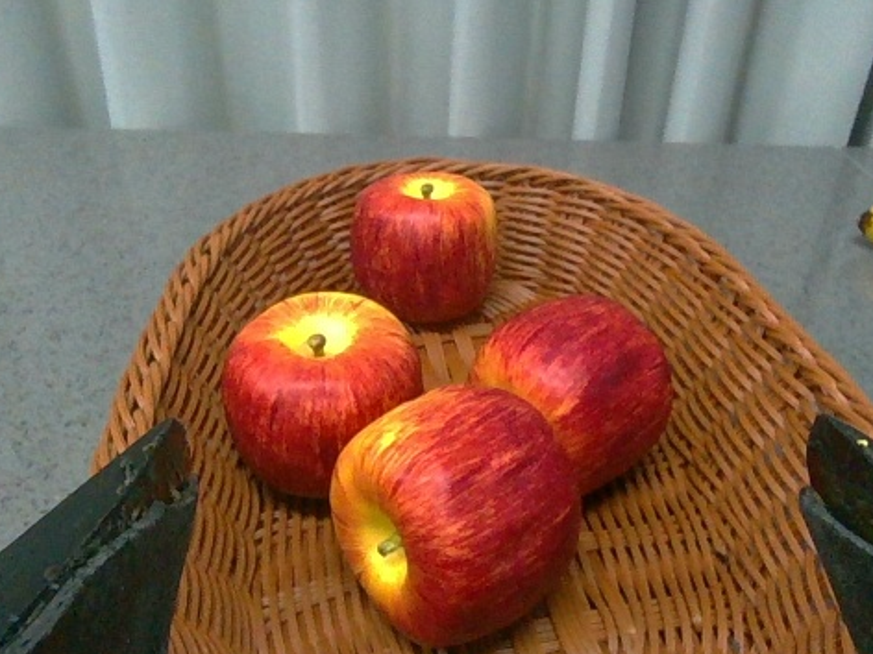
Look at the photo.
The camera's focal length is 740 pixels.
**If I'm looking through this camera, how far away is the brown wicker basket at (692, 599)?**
That's 9.2 inches.

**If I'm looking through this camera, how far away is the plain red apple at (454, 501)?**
That's 7.5 inches.

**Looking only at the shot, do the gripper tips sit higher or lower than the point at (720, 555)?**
The gripper tips are higher in the shot.

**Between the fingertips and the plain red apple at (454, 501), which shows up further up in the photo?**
The fingertips are further up in the photo.

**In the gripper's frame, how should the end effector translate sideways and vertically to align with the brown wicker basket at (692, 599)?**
Move 3.1 inches right and 5.5 inches down.

